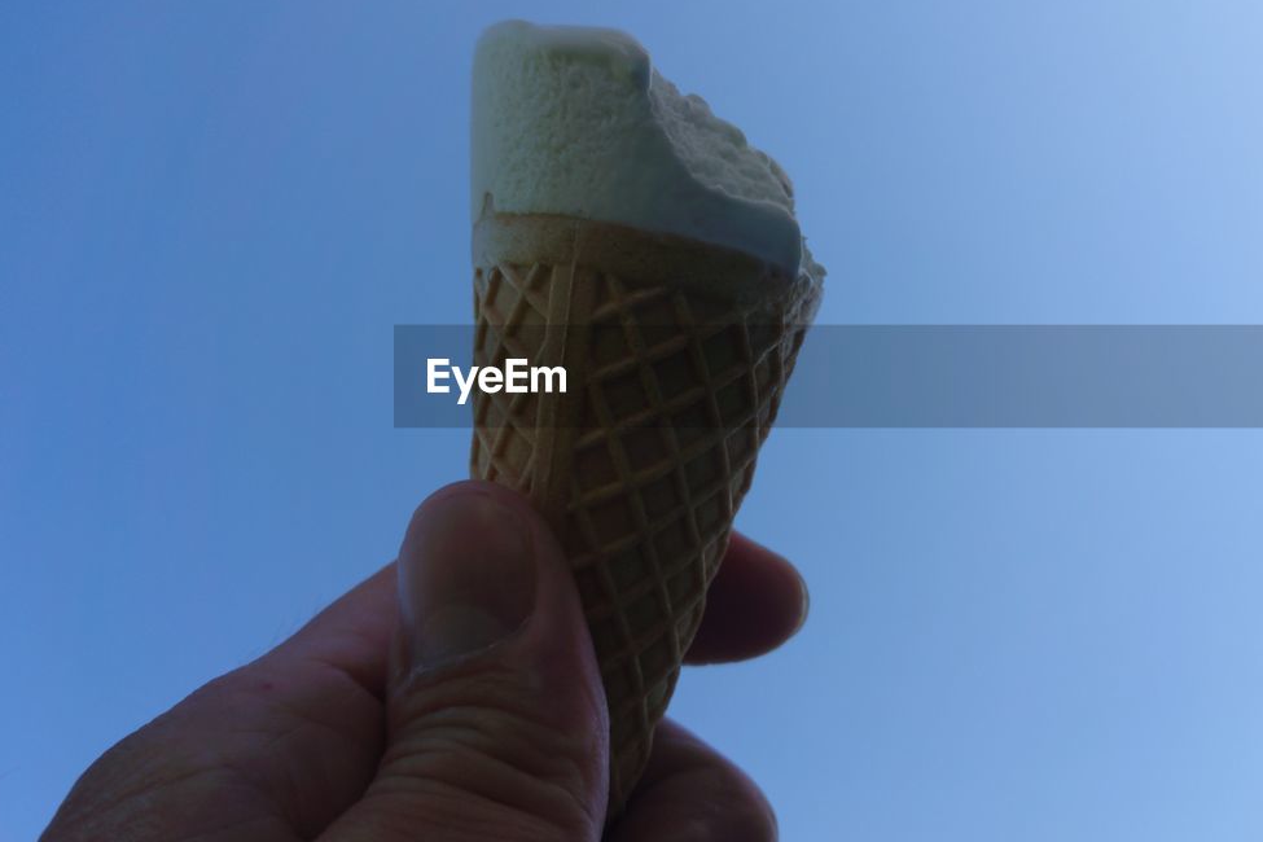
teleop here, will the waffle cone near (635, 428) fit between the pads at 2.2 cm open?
No
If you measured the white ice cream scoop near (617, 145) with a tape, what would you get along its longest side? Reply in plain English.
End to end, the white ice cream scoop near (617, 145) spans about 56 mm.
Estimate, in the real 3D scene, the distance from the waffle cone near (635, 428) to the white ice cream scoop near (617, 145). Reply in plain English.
A string stretched from the waffle cone near (635, 428) to the white ice cream scoop near (617, 145) would measure 43 mm.
